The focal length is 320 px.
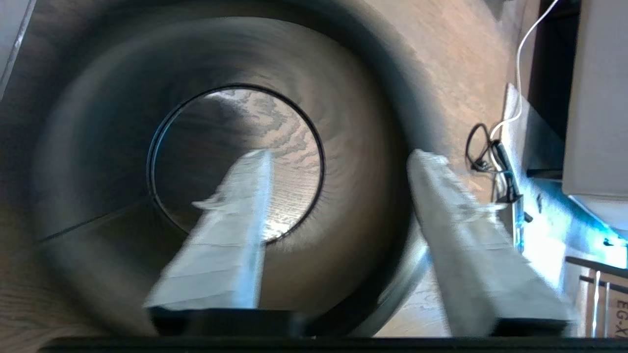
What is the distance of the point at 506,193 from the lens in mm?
1076

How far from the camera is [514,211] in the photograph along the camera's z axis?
3.428 feet
